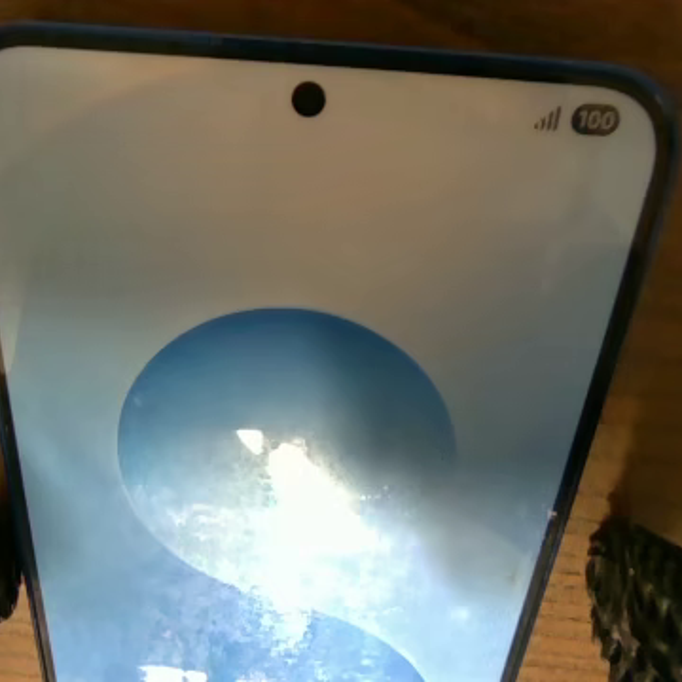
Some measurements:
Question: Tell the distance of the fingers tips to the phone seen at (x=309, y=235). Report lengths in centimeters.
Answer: about 5.3 cm

